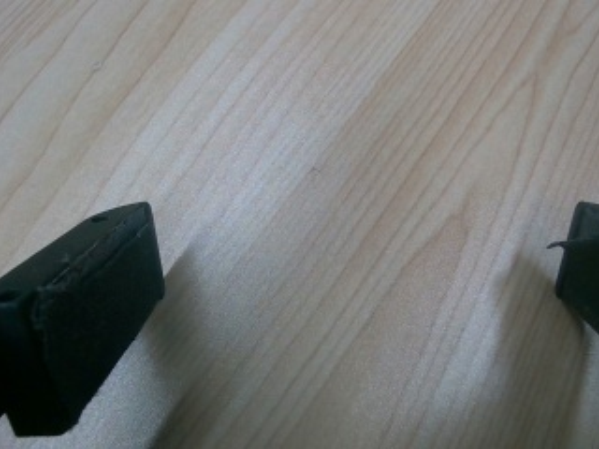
The surface at (240,412) from the surface at (257,332), distance? Roughly is fine. Tell me briefly.
About 17 millimetres, straight-line.

is the surface at (435,393) further away than 60 millimetres from cam
Yes

Find the depth of the surface at (274,294). Roughly is fine. Tell me briefly.
Roughly 95 millimetres.

Quick check: how far is the surface at (384,335) from the surface at (435,393)? Roughly is fine. Tell me briefly.
My estimate is 16 millimetres.

Could you estimate how far the surface at (444,393) is from the camera? Roughly is fine. Tell me briefly.
The surface at (444,393) sits about 84 millimetres away.

